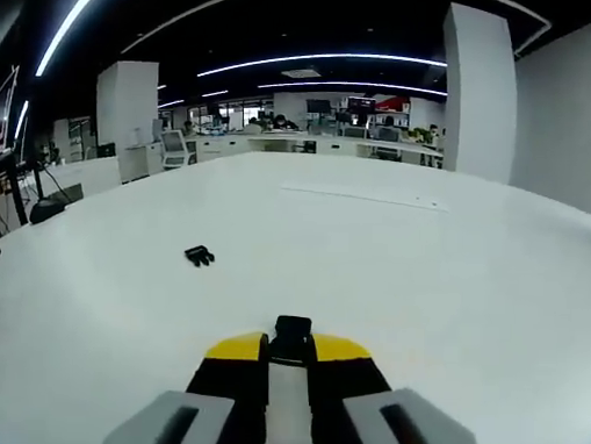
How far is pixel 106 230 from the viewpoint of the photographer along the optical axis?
27.8cm

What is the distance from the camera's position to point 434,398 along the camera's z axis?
0.089 metres

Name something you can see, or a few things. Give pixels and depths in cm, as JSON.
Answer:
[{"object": "white counter", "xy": [476, 289], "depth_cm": 18.1}]

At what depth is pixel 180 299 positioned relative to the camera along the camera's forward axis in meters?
0.170

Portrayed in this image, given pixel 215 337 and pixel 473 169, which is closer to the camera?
pixel 215 337

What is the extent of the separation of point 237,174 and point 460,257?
1.711ft

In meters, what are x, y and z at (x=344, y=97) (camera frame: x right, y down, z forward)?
(1.119, -2.850, 4.992)

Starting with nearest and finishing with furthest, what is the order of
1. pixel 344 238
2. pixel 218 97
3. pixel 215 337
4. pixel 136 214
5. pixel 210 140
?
pixel 215 337, pixel 344 238, pixel 136 214, pixel 210 140, pixel 218 97

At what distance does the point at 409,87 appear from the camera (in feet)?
14.600

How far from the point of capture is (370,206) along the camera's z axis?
382mm

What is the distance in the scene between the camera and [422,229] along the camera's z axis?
0.997 feet

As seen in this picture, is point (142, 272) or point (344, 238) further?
point (344, 238)

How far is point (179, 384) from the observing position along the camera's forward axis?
0.099m

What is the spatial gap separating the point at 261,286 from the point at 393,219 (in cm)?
22.6

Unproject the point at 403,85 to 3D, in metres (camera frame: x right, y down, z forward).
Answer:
(2.415, -3.056, 4.465)

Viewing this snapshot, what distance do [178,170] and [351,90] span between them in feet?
17.473

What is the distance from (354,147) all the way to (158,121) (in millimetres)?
3182

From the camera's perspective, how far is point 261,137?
2678 millimetres
